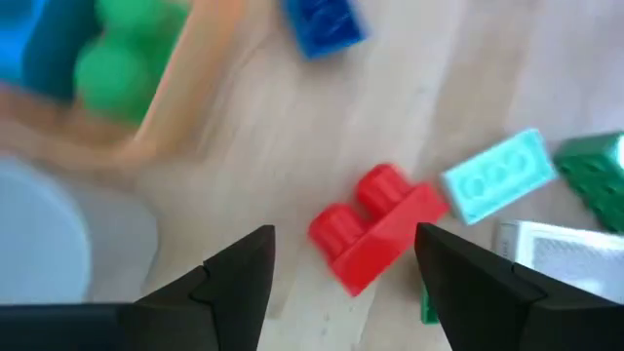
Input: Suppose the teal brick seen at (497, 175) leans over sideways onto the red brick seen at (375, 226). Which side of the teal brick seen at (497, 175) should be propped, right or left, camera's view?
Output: Left
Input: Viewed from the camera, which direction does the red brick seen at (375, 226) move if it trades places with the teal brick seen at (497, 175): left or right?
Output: Right
